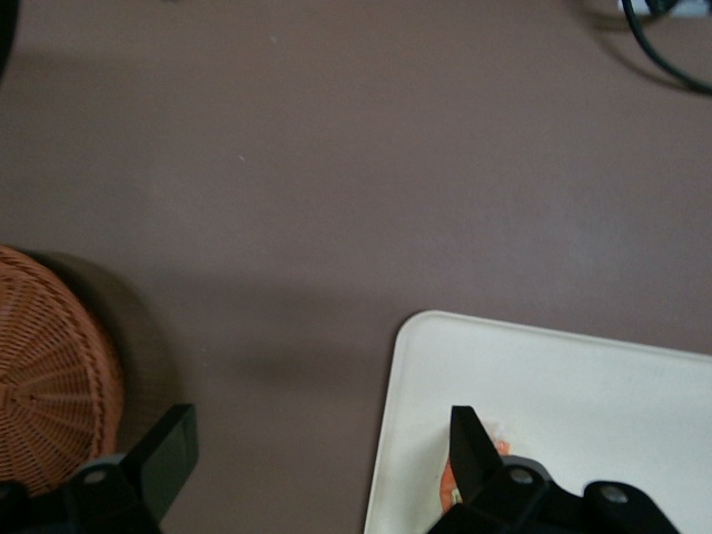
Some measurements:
pixel (498, 474) observed depth: 10 cm
distance from camera to pixel (344, 439): 40 cm
sensor-to-pixel (304, 156) distance: 39 cm
lens-to-pixel (571, 382) distance: 37 cm
camera depth of pixel (403, 293): 39 cm
real distance pixel (498, 474) to pixel (304, 156): 34 cm
